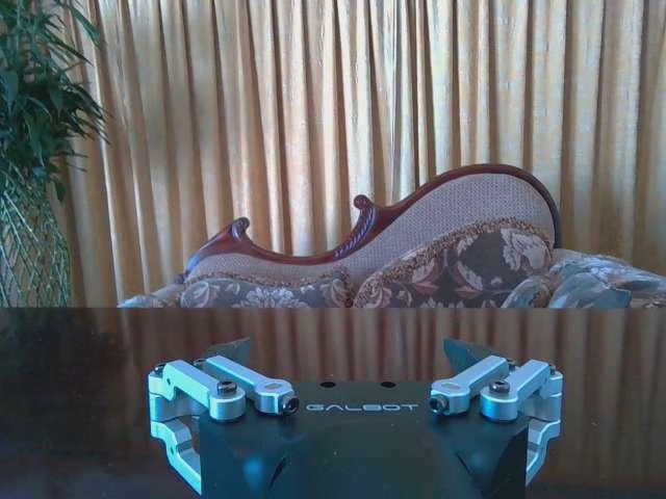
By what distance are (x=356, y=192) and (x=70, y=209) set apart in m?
1.810

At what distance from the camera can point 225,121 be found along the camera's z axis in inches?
94.17

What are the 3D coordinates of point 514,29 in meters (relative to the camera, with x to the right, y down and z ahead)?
(0.975, -1.167, 2.107)

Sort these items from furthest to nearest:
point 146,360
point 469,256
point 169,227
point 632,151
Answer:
point 169,227 > point 632,151 > point 469,256 > point 146,360

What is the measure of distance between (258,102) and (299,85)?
261mm

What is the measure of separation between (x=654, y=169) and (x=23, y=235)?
3.136m

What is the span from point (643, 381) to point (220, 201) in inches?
91.72

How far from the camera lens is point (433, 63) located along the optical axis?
2184 millimetres

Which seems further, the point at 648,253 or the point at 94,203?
the point at 94,203

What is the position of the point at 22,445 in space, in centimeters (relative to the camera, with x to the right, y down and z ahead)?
(-24.4, 15.5, 32.3)

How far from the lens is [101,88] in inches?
96.51

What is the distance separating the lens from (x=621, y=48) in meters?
2.049

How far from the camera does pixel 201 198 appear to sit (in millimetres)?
2492

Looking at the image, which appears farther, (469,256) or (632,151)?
(632,151)

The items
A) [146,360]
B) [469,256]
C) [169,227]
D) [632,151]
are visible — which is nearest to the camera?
[146,360]

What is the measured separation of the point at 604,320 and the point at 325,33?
2.162 m

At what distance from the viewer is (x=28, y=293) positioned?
197.6cm

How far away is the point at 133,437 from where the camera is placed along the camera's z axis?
0.326 metres

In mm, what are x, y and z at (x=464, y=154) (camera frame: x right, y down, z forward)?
(758, -545, 2252)

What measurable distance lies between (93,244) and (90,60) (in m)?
1.118

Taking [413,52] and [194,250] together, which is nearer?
[413,52]

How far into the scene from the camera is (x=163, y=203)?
252.2 cm

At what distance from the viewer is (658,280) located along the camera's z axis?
1.013 meters
